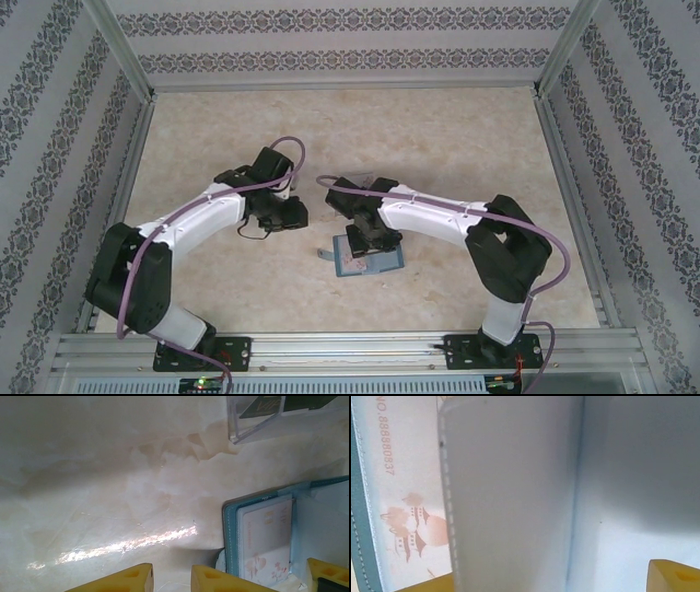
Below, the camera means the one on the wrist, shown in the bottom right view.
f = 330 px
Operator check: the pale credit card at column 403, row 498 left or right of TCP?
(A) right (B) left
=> B
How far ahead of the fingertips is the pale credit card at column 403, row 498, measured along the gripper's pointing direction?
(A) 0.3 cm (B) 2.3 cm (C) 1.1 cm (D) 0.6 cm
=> B
